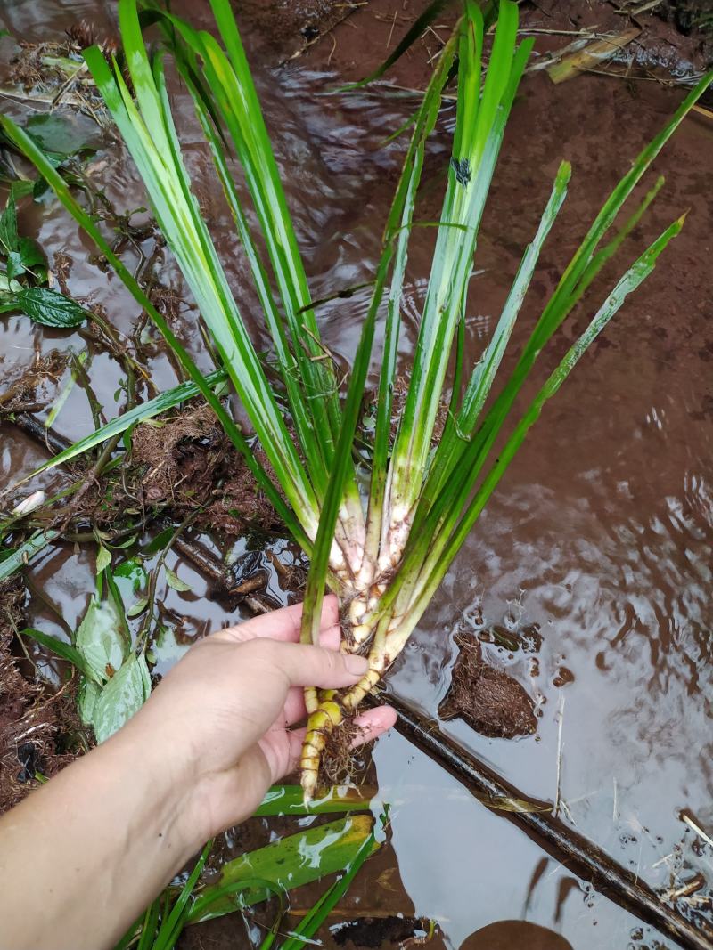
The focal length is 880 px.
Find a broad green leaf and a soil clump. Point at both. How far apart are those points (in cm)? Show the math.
Broad green leaf: at (283, 866), depth ≈ 61.5 cm
Soil clump: at (487, 696), depth ≈ 62.1 cm
Difference in the image plane ≈ 18.6 cm
Depth difference = 62.1 - 61.5 = 0.6 cm
Distance = sqrt(difference in the image plane^2 + depth difference^2) = sqrt(18.6^2 + 0.6^2) = 18.6 cm
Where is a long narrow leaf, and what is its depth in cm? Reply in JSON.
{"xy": [530, 415], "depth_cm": 52.8}
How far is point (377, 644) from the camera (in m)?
0.600
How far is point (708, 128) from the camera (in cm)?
82.3
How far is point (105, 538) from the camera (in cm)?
68.2
